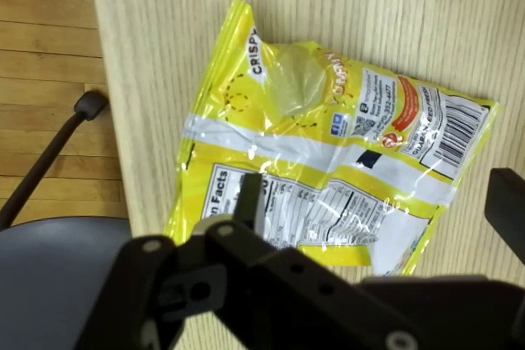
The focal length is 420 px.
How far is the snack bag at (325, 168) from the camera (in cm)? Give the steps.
Physical size ≈ 13.9 cm
Edges: (189, 114), (440, 214)
Size in the image = √((440 − 189)² + (214 − 114)²) = 270 px
Distance from the camera = focal length × physical size ÷ size in the image = 420 × 13.9 ÷ 270 = 21.6 cm
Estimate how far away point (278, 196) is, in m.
0.200
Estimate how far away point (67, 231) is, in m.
0.533
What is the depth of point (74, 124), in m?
0.815
